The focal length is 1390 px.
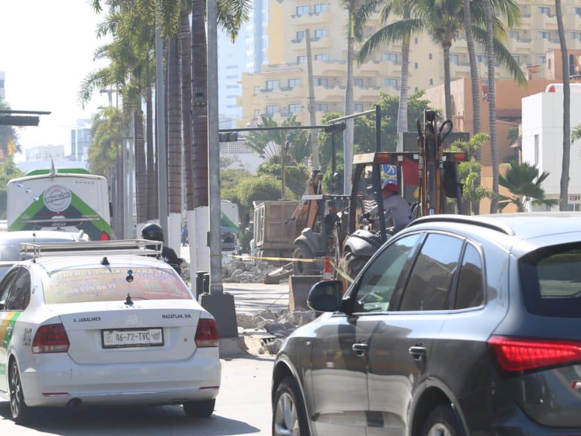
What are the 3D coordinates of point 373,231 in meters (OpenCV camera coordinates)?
(1.18, 0.20, 19.68)

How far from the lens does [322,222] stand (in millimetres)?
25273

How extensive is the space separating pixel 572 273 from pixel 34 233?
2017 cm

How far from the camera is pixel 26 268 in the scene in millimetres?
13751

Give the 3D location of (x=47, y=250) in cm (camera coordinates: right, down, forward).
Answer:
(-257, 35, 1494)

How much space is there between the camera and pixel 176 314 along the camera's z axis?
12.5m

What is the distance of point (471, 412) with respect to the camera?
633 centimetres

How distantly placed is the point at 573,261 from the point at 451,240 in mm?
886

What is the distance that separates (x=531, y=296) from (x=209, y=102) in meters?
18.8

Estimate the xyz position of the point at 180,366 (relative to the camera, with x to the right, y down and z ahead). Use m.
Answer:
(-0.97, 1.32, 12.44)

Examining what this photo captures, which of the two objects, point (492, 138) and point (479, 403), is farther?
point (492, 138)

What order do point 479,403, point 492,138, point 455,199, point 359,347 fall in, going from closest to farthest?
point 479,403 → point 359,347 → point 455,199 → point 492,138

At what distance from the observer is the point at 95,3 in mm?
48128

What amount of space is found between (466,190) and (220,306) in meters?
54.9

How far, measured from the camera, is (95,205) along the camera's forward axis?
37688mm

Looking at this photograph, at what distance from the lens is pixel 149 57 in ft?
198

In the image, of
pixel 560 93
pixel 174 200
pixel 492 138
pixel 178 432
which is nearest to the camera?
pixel 178 432

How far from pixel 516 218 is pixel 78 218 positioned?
31086mm

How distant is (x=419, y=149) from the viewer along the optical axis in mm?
20329

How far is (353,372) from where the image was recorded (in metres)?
7.75

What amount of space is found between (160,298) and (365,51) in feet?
204

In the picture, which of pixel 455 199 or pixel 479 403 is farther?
pixel 455 199

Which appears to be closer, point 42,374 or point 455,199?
point 42,374
